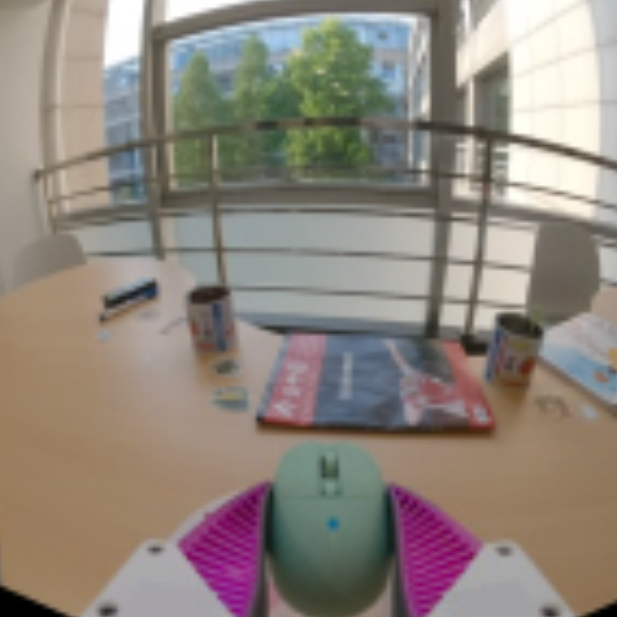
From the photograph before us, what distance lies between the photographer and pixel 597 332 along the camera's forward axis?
56.7cm

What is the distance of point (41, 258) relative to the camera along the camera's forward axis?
50.44 inches

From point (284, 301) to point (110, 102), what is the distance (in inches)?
69.40

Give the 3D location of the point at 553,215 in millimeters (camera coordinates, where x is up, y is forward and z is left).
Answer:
(501, 1572, -1211)

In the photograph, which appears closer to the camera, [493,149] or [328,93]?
[493,149]

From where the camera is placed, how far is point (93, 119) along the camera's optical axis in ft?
6.604

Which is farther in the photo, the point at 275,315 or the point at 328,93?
the point at 275,315

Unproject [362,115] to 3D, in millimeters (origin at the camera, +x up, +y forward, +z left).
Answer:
(897, 1578, -237)

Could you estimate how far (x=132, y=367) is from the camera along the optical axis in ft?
1.771

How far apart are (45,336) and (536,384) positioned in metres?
0.894

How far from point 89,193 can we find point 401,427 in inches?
94.07

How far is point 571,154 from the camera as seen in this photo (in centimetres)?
134.0

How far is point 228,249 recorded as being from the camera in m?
1.961

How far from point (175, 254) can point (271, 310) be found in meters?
0.666

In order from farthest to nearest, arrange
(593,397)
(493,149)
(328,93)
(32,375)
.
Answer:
1. (328,93)
2. (493,149)
3. (32,375)
4. (593,397)

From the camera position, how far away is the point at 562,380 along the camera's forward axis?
0.465m

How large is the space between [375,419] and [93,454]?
1.118ft

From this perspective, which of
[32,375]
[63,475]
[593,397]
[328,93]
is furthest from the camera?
[328,93]

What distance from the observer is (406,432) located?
0.402 metres

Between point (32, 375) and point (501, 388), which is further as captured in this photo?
point (32, 375)

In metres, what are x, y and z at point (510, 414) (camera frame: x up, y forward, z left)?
(-0.128, 0.413, -0.252)

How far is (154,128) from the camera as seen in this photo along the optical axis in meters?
1.815

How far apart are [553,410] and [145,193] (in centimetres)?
216.4
